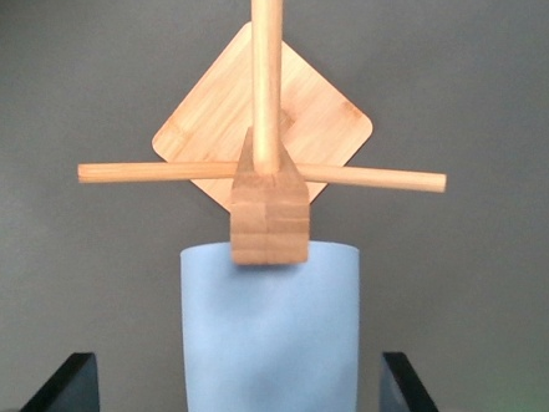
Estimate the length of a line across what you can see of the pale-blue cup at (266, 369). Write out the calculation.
Real size ≈ 6.7 cm
Edges: (186, 369), (356, 369)
Size in pixels = 356 − 186 = 170 px
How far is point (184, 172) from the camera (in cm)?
25.1
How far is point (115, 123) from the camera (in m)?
0.480
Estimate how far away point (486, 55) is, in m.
0.472
